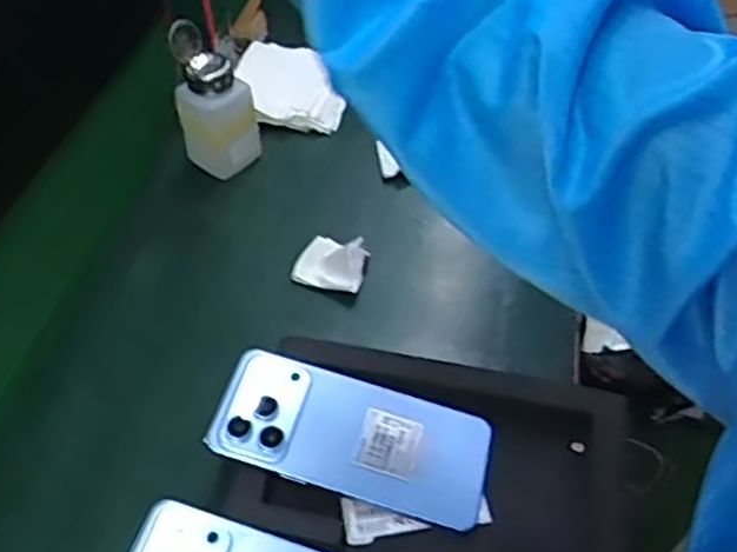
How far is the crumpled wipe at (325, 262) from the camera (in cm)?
59.3
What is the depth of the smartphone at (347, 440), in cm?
46.5
